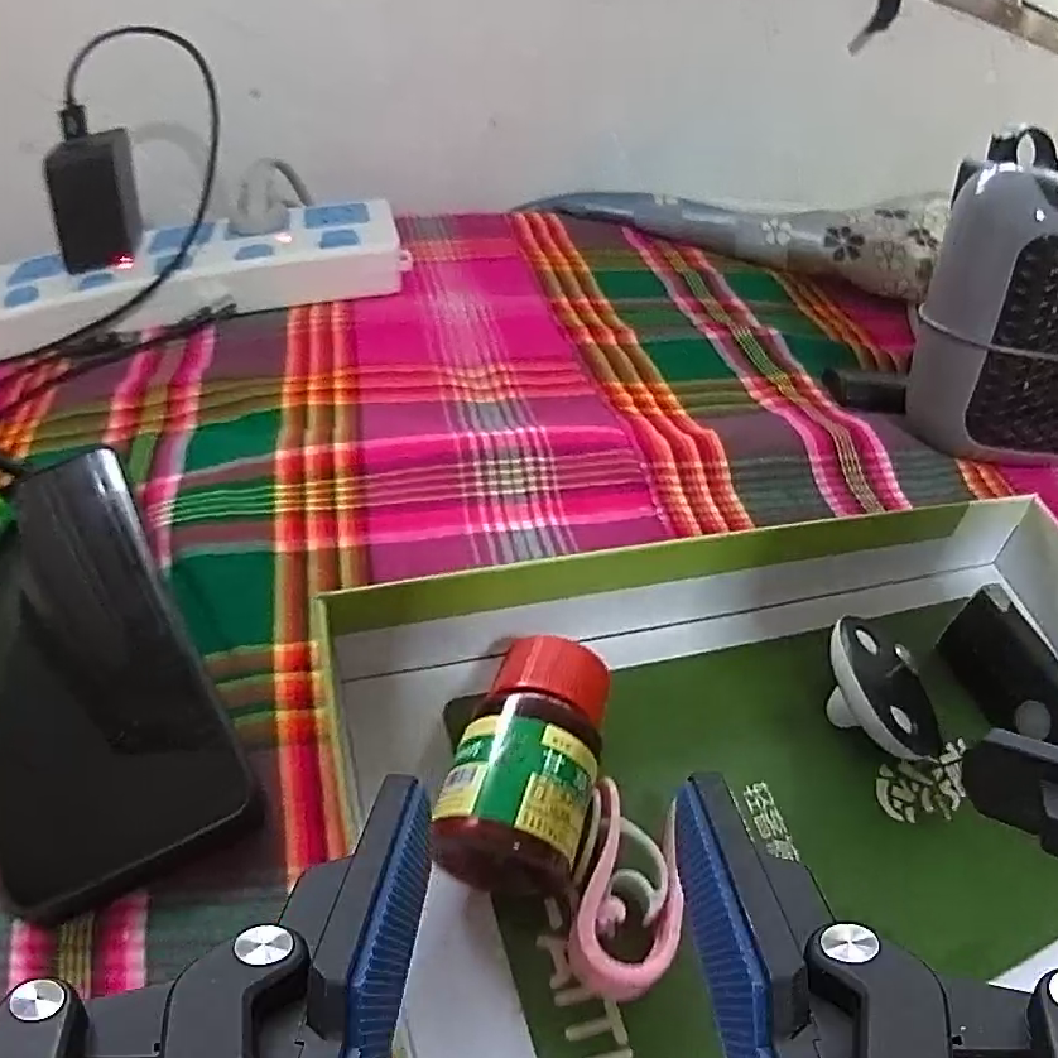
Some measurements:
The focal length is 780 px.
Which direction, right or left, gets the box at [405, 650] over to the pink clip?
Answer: Right
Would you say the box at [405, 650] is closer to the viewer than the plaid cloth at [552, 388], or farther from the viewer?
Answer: Closer
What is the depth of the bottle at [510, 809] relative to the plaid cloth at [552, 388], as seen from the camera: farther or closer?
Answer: Closer
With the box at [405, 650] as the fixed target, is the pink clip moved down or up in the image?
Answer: Up
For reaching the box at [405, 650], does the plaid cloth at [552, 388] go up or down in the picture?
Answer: Down
